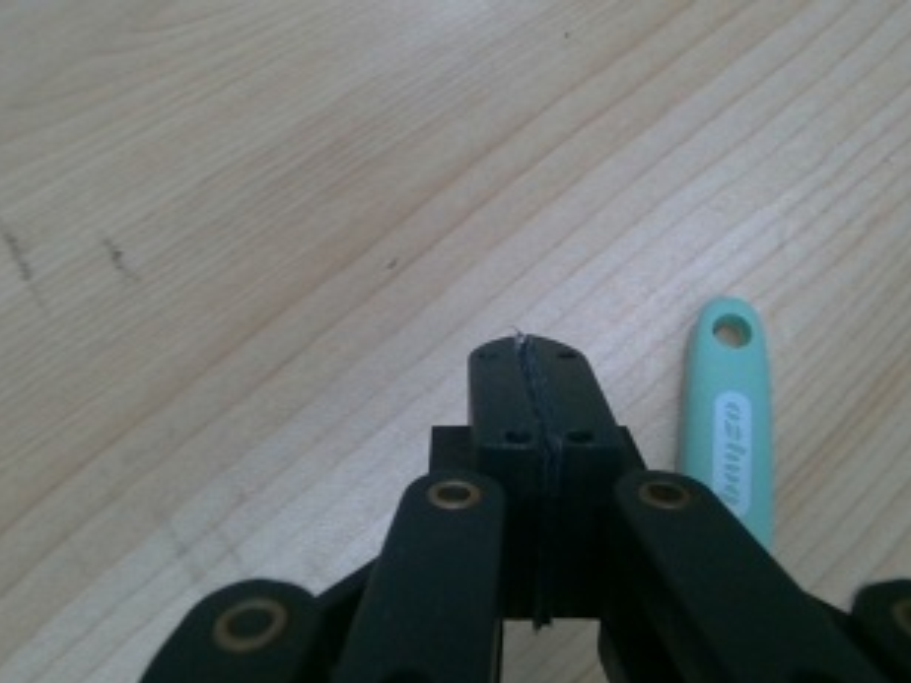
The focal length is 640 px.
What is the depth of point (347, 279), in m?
0.154
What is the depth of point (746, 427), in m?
0.129
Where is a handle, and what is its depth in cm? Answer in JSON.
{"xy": [729, 418], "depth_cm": 13.0}
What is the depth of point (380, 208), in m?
0.160
